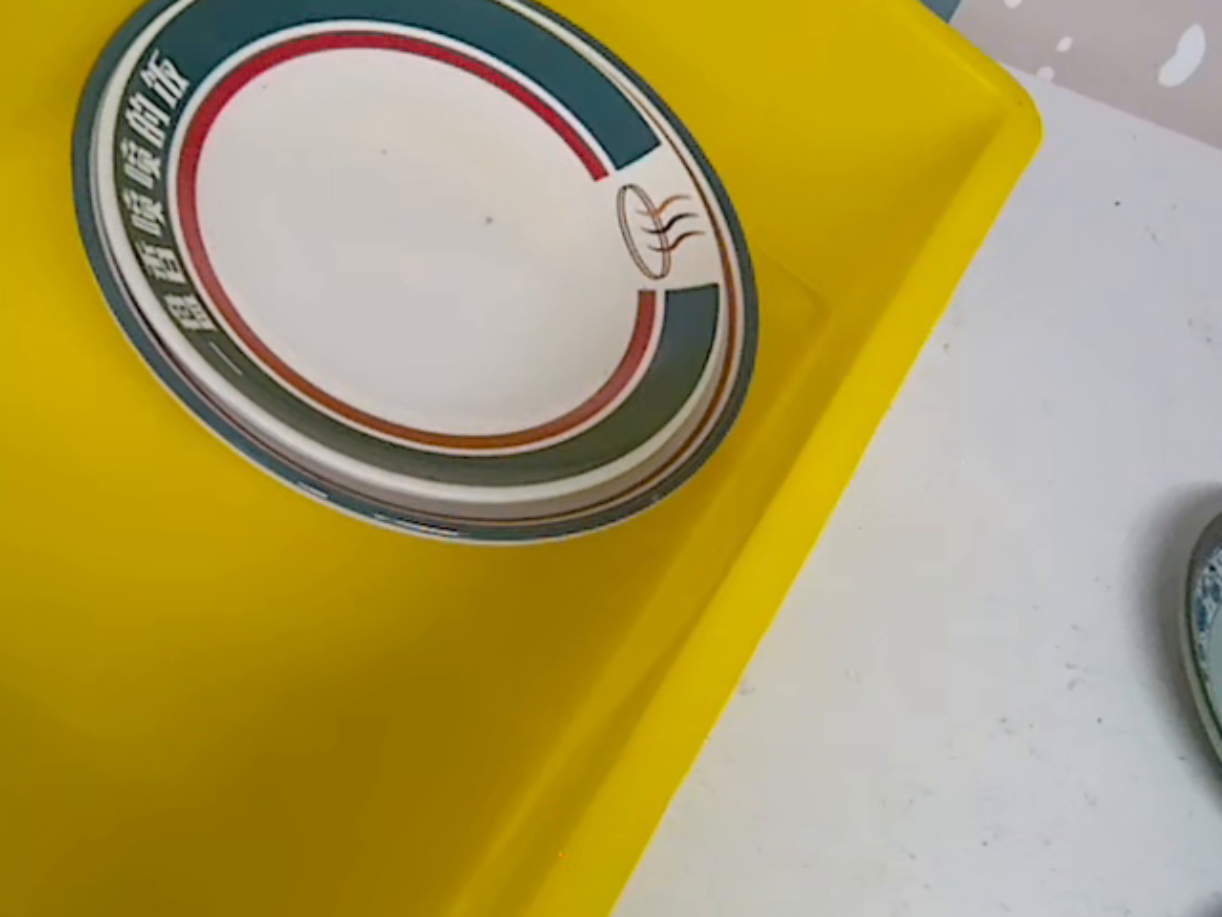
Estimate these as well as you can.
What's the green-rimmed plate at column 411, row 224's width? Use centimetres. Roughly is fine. That'd be about 19cm.
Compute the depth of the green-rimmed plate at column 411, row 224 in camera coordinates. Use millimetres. Estimated at 379mm.
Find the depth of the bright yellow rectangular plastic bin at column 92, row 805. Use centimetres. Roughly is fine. It's roughly 29cm from the lens.
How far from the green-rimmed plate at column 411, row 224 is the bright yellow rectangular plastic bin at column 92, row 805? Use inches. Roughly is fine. About 7in apart.
